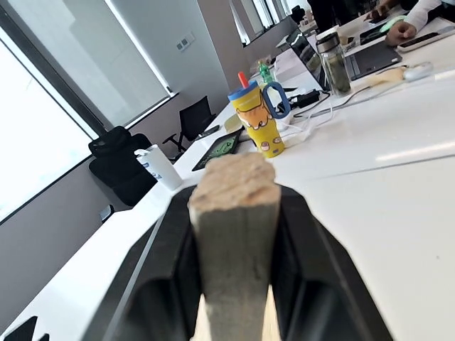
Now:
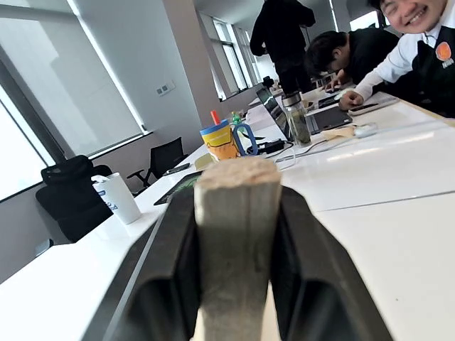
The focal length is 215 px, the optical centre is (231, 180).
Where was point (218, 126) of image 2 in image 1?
[247, 89]
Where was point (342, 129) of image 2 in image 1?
[389, 72]
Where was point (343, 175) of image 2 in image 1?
[387, 129]
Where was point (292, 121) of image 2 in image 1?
[328, 68]
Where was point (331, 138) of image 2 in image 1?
[376, 83]
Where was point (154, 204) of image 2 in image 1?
[192, 170]
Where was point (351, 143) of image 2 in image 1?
[400, 89]
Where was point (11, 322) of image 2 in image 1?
[95, 276]
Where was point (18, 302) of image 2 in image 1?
[97, 259]
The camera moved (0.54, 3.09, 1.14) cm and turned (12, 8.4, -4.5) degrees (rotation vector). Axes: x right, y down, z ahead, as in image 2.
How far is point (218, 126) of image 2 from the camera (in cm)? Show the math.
Match in image 1: (247, 89)
Lens distortion: small
With the camera's turn undone = (247, 89) rotated by (-12, -8.4, 4.5) degrees = (220, 139)
Disparity in y = 139 − 126 = 13 px
Pixels from centre = 139 − 180 = -41 px
Depth = (focal length × move down − pixels from centre × move ahead) ÷ disparity = (215 × 3.09 − (-41) × 1.14) ÷ 13 = (664.35 − (-46.74)) ÷ 13 = 711.09 ÷ 13 = 54.7 cm
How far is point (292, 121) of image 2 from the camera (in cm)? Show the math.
Match in image 1: (328, 68)
Lens distortion: small
With the camera's turn undone = (328, 68) rotated by (-12, -8.4, 4.5) degrees = (292, 130)
Disparity in y = 130 − 121 = 9 px, too small to triangulate
Depth by eye ≈ 75.0 cm
